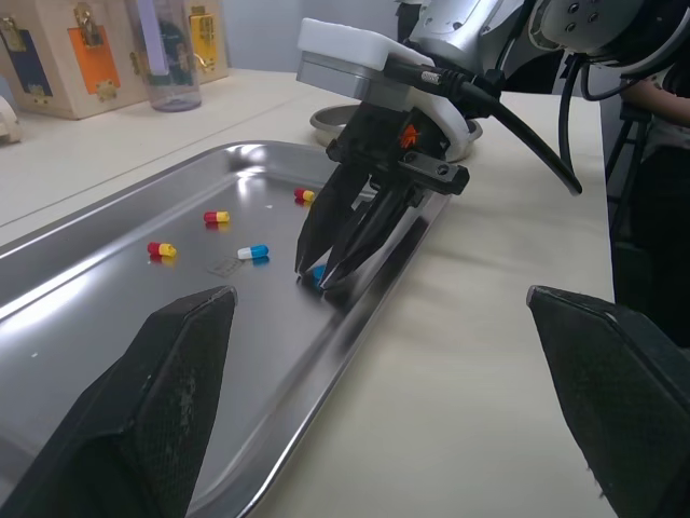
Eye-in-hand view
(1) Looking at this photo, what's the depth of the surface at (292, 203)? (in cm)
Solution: Estimated at 32.4 cm.
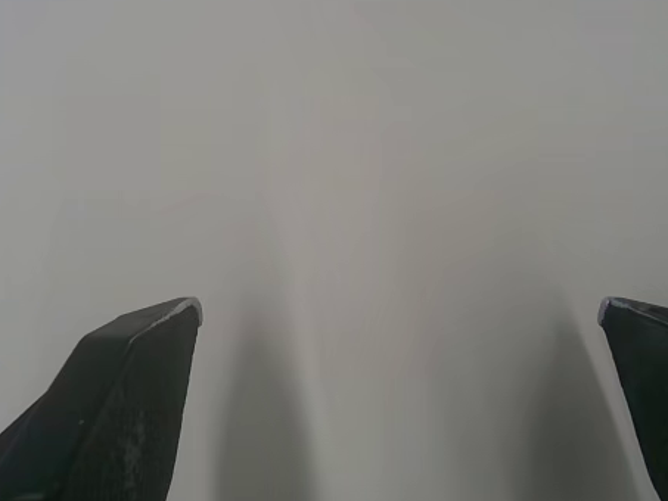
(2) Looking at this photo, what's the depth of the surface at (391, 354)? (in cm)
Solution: Estimated at 11.1 cm.
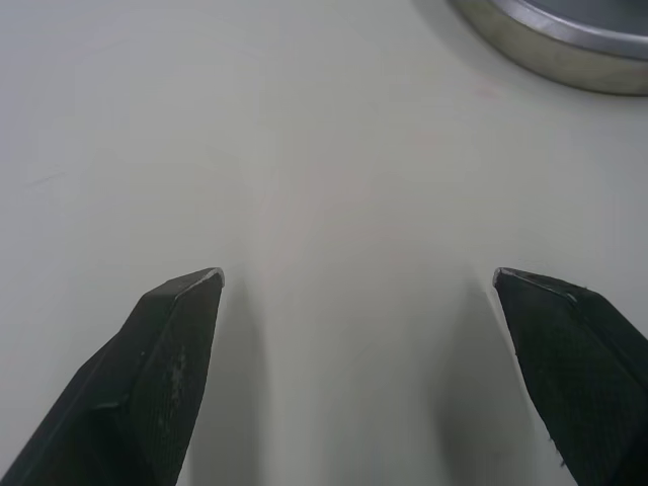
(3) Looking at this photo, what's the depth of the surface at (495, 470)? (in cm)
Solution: Estimated at 9.1 cm.
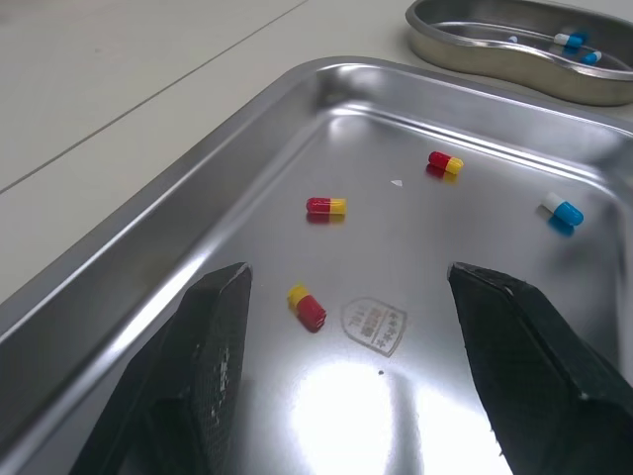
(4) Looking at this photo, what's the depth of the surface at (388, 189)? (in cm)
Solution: Estimated at 18.8 cm.
